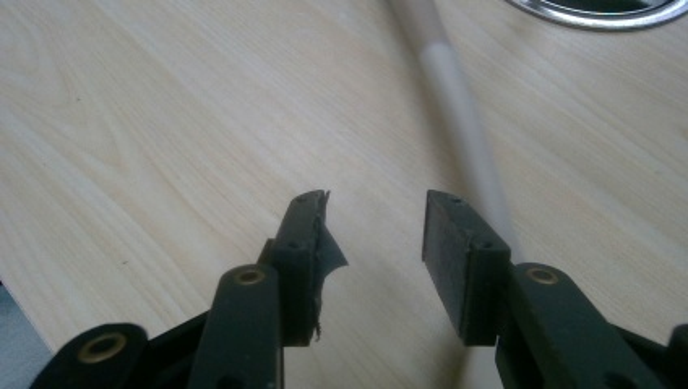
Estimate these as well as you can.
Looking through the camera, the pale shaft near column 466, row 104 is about 0.175 meters away.
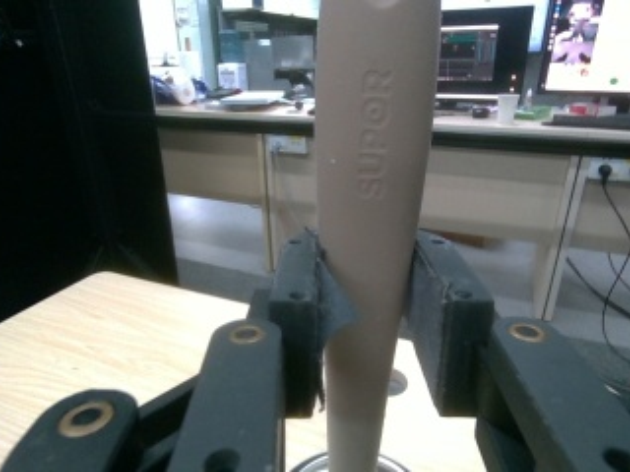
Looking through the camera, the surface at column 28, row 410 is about 0.468 meters away.
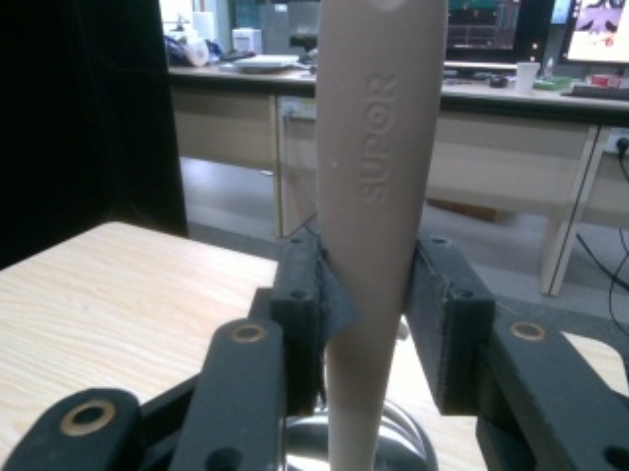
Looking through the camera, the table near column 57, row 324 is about 0.514 meters away.
